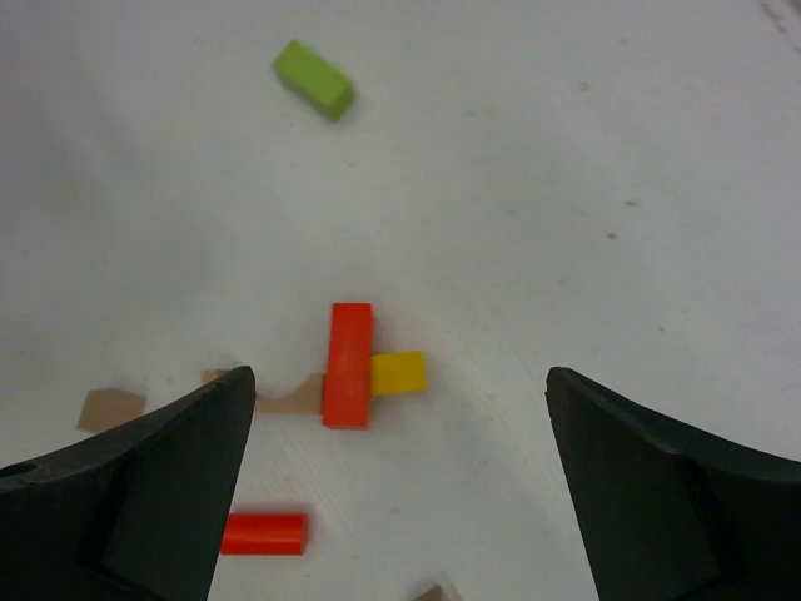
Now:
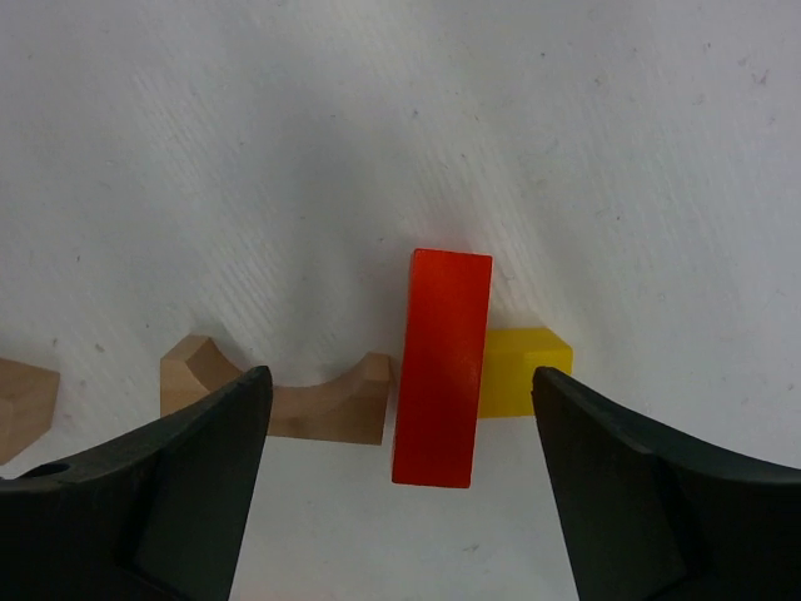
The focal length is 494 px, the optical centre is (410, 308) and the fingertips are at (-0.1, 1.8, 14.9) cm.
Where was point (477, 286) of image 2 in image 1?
[364, 321]
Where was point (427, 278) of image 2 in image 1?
[338, 318]
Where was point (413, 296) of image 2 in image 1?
[332, 328]
